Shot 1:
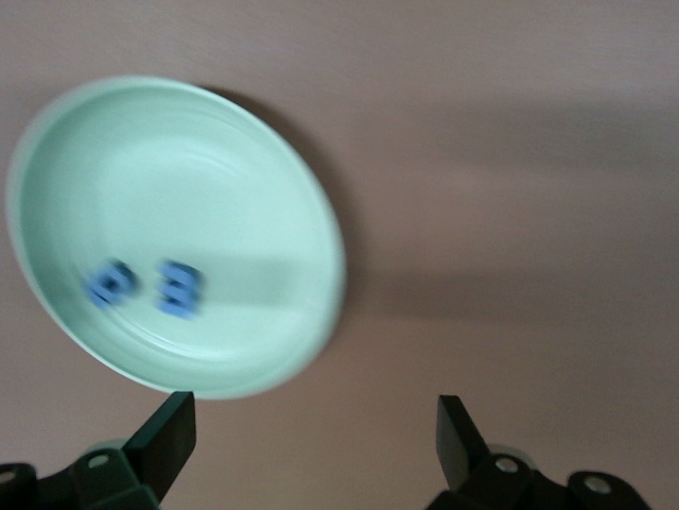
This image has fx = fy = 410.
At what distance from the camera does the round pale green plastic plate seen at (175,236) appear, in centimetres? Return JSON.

{"value_cm": 25.9}

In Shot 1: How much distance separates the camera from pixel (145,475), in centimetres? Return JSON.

{"value_cm": 11.3}

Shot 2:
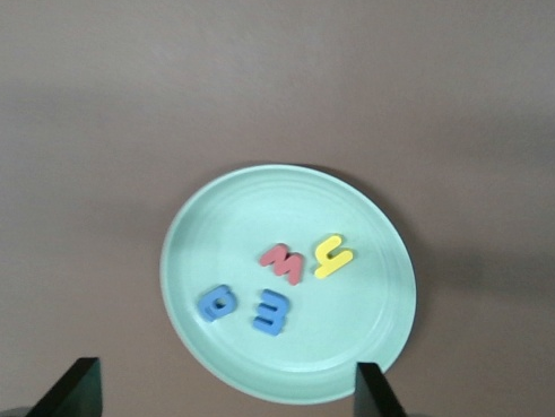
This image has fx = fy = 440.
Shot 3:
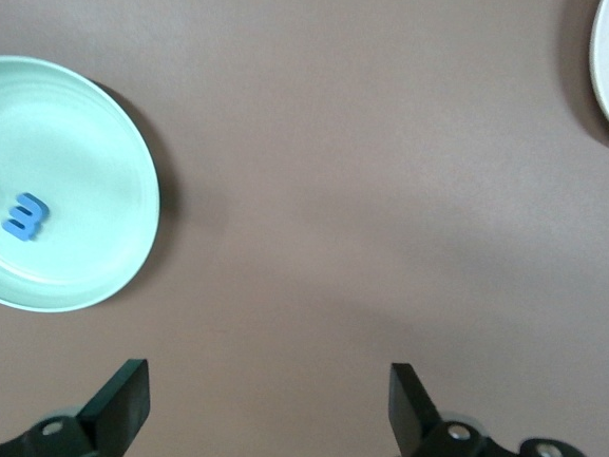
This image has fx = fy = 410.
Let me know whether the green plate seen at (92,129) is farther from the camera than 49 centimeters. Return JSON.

{"value": false}

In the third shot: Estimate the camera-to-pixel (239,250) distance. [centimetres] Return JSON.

{"value_cm": 35.4}

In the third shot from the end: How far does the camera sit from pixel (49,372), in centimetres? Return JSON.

{"value_cm": 32.4}

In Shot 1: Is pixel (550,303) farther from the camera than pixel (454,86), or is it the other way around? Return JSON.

{"value": "pixel (550,303)"}

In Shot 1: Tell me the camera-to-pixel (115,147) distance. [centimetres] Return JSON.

{"value_cm": 23.9}

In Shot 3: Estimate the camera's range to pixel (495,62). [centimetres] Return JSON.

{"value_cm": 32.3}

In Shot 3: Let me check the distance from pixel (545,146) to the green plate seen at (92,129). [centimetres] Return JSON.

{"value_cm": 36.8}

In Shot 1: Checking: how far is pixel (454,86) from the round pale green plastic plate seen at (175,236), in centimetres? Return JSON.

{"value_cm": 18.6}

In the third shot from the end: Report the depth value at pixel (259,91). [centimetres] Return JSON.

{"value_cm": 22.5}

